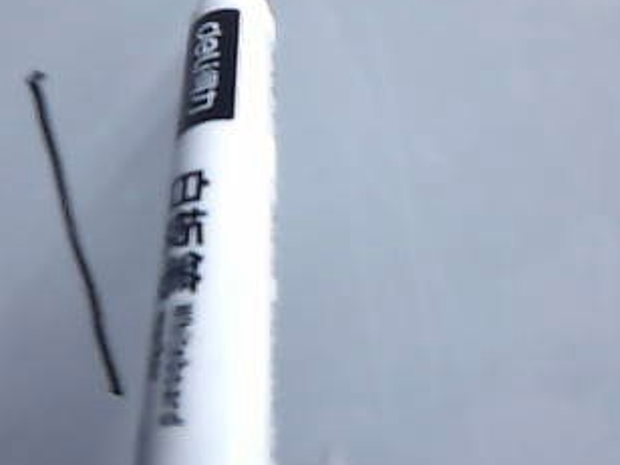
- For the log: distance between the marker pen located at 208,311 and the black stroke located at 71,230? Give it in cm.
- Around 11.5 centimetres.
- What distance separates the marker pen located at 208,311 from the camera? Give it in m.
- Around 0.104 metres.
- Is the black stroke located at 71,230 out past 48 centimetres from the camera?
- No.
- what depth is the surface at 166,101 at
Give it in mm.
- Around 207 millimetres.
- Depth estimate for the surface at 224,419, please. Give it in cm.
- Around 9.6 centimetres.
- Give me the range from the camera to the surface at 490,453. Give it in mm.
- Around 210 millimetres.
